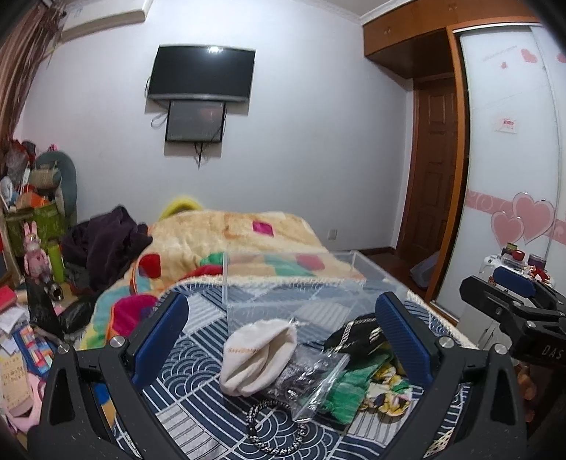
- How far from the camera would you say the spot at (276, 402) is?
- Depth: 169 mm.
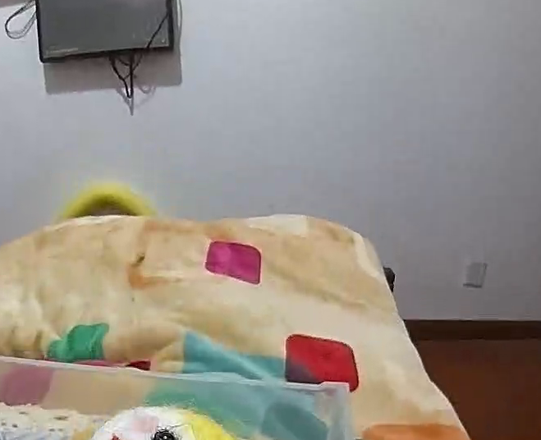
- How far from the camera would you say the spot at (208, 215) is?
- Depth: 1583 mm.
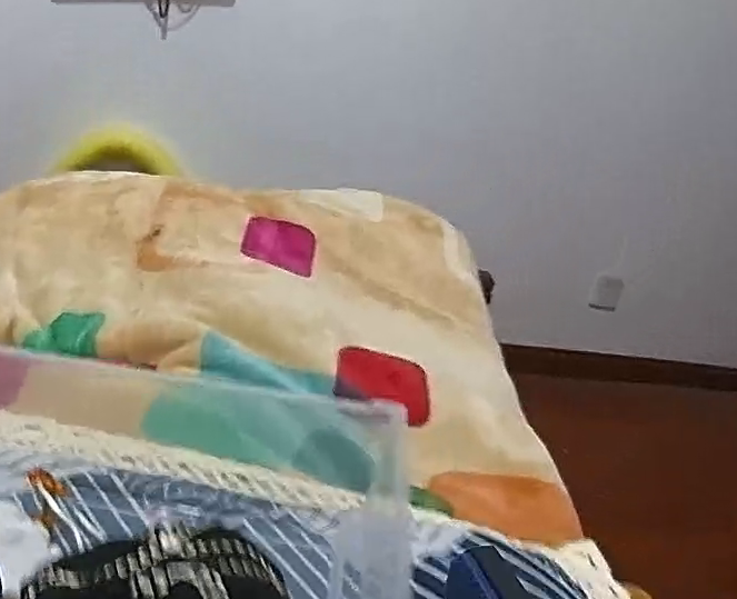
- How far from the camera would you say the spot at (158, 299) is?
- Depth: 654 mm.
